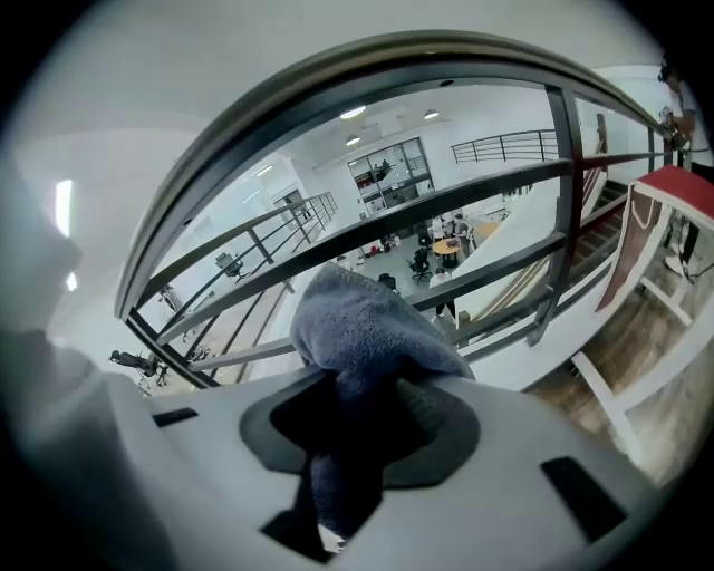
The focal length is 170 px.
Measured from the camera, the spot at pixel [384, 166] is 24 ft away.
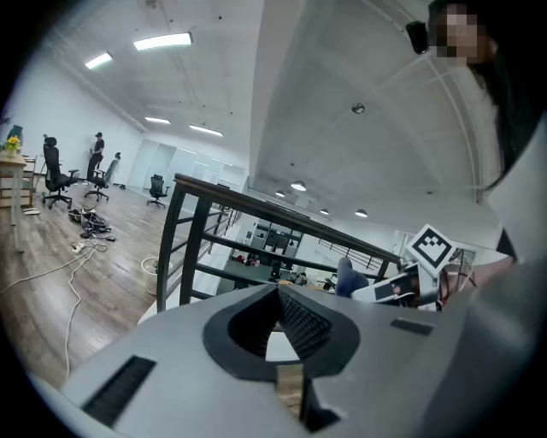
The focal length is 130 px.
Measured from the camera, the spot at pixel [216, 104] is 11 ft away.
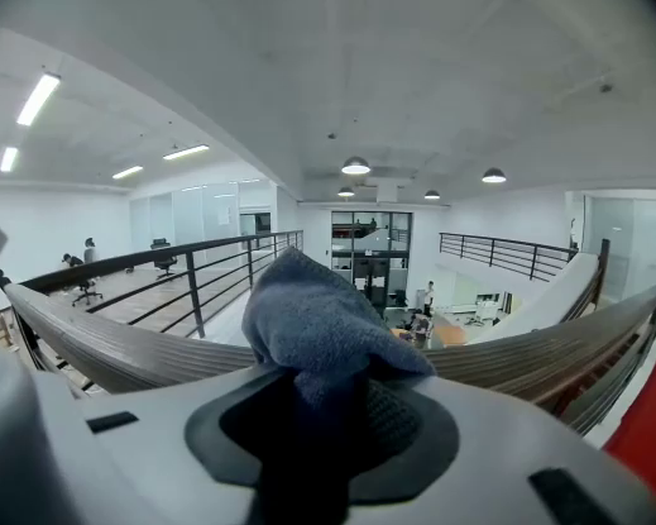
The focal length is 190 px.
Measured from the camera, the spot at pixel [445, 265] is 26 ft away.
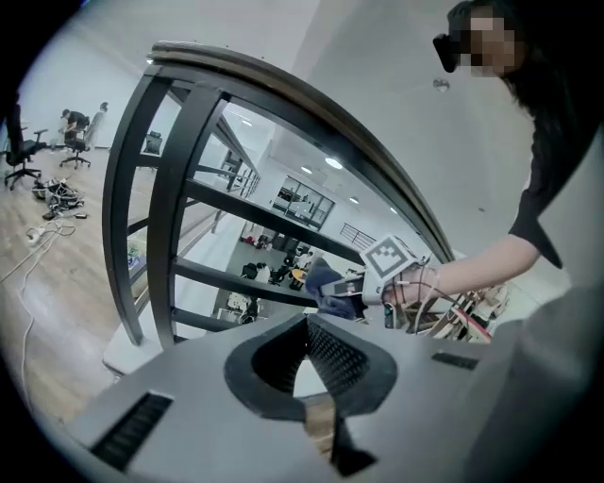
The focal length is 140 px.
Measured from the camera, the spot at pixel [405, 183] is 1 ft away.
